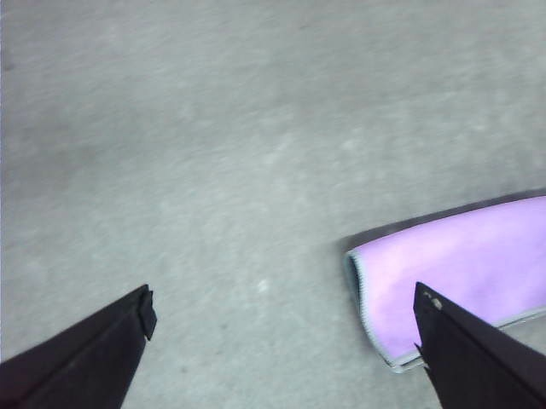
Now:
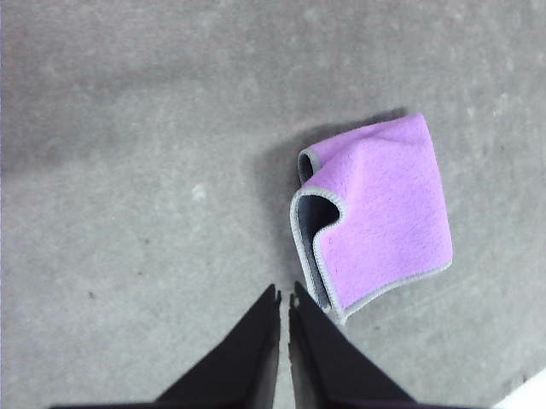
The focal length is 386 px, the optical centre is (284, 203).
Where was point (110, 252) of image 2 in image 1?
[198, 335]
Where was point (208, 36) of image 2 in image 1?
[270, 170]
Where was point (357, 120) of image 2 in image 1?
[391, 221]
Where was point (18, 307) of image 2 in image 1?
[132, 378]
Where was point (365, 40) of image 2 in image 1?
[393, 158]
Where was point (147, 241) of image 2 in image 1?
[224, 326]
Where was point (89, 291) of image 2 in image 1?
[182, 367]
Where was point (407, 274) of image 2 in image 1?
hidden
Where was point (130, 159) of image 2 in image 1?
[213, 263]
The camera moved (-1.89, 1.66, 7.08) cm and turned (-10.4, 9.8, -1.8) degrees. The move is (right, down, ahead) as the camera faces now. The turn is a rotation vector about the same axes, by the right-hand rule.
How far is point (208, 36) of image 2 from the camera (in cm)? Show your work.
Match in image 1: (270, 170)
Lens distortion: small
With the camera's turn undone = (270, 170) rotated by (10.4, -9.8, 1.8) degrees = (203, 94)
Shift in y = 94 - 36 = 58 px
Pixels from centre = 94 - 203 = -109 px
Depth = (focal length * move down - pixels from centre * move ahead) / shift = (386 * 1.66 - (-109) * 7.08) / 58 = (640.76 - (-771.72)) / 58 = 1412.48 / 58 = 24.4 cm
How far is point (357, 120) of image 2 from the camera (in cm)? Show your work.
Match in image 1: (391, 221)
Lens distortion: small
With the camera's turn undone = (391, 221) rotated by (10.4, -9.8, 1.8) degrees = (323, 153)
Shift in x = 323 - 357 = -34 px
Pixels from centre = 323 - 284 = 39 px
Depth = (focal length * move right - pixels from centre * move ahead) / shift = (386 * (-1.89) - 39 * 7.08) / (-34) = (-729.54 - 276.12) / (-34) = -1005.66 / (-34) = 29.6 cm
